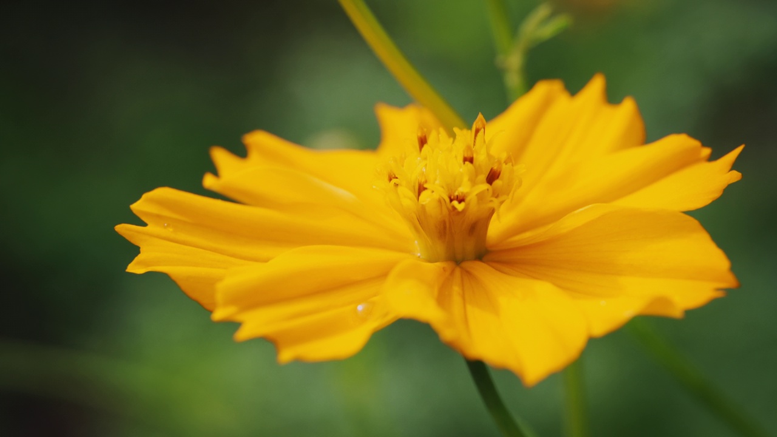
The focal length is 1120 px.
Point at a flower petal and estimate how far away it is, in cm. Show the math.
Pixel: (230, 237)
Endpoints: (125, 237), (410, 246)
Size in pixels = √((410 − 125)² + (246 − 237)²) = 285 px
Real size ≈ 2.6 cm
Depth = focal length × real size ÷ size in pixels = 1120 × 2.6 ÷ 285 = 10.2 cm
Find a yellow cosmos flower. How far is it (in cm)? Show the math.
Pixel: (452, 234)
Endpoints: (121, 234), (737, 178)
Size in pixels = √((737 − 121)² + (234 − 178)²) = 619 px
Real size ≈ 5.5 cm
Depth = focal length × real size ÷ size in pixels = 1120 × 5.5 ÷ 619 = 10.0 cm
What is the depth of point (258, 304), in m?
0.089
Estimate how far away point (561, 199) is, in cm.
10.4
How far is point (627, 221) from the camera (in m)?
0.093
